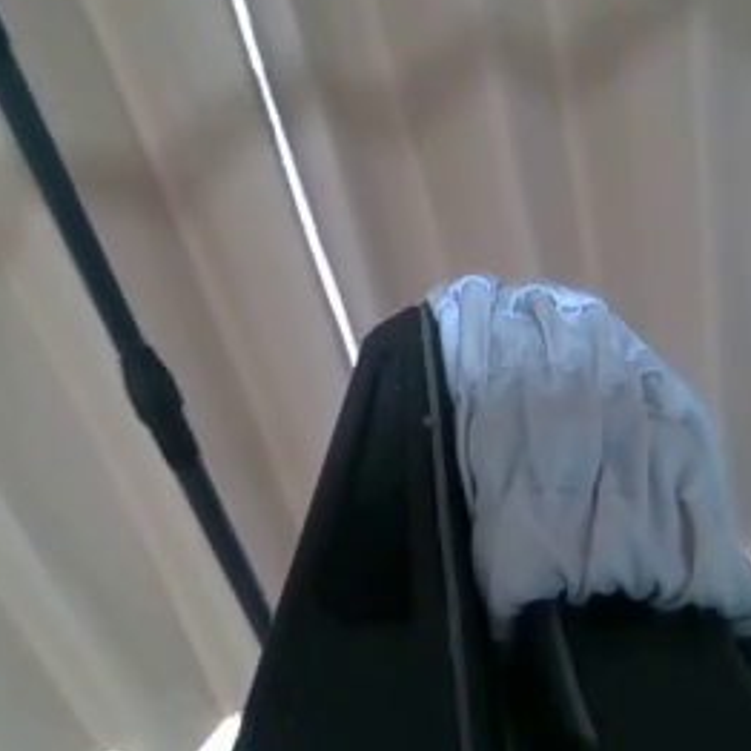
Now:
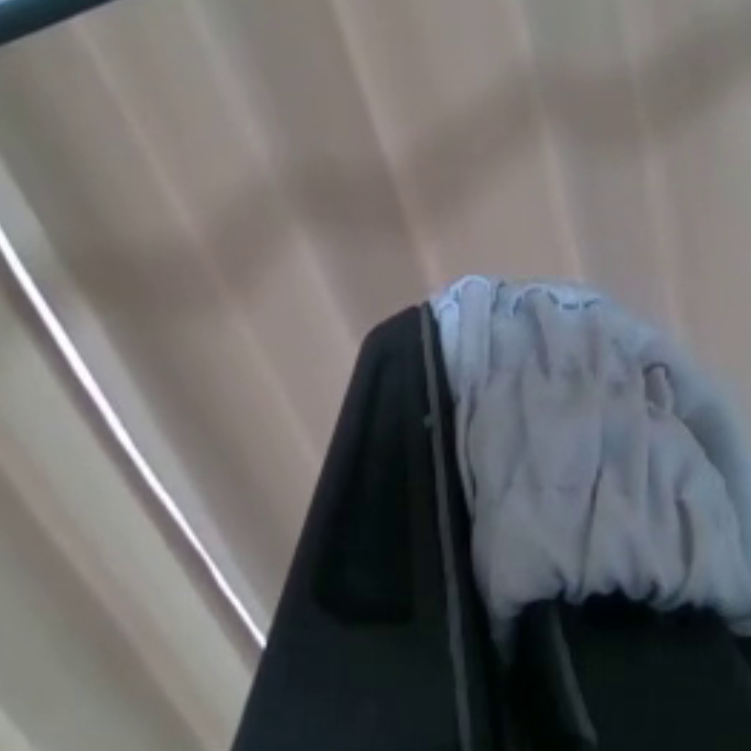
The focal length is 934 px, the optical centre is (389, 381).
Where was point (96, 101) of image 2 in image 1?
out of view
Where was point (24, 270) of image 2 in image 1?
[268, 86]
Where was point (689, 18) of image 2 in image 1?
out of view
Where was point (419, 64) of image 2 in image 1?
out of view
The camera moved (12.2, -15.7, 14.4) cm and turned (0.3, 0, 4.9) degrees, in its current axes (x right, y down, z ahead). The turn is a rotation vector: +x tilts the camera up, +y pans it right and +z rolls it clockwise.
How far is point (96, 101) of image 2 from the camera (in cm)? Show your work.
In image 1: out of view, so can't triangulate
Depth by eye ≈ 60.3 cm
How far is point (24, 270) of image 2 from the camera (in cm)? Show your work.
In image 1: (268, 86)
Lens distortion: small
With the camera's turn undone = (268, 86) rotated by (-0.3, 0, -4.9) degrees = (244, 103)
Disparity in x = 244 − 24 = 220 px
Pixels from centre = 244 − 389 = -145 px
Depth = (focal length × move right − pixels from centre × move ahead) ÷ disparity = (934 × 12.2 − (-145) × 14.4) ÷ 220 = (11394.8 − (-2088)) ÷ 220 = 13482.8 ÷ 220 = 61.3 cm
